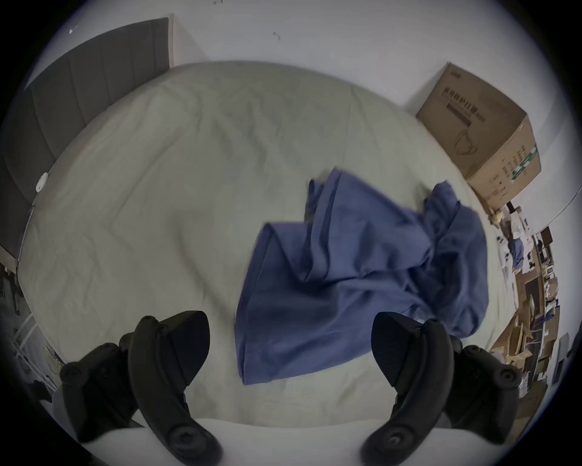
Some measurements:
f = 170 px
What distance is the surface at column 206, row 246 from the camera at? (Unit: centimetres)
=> About 14.0 centimetres.
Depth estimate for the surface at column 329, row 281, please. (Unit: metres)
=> About 0.147 metres.
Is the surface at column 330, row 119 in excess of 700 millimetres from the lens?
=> No.
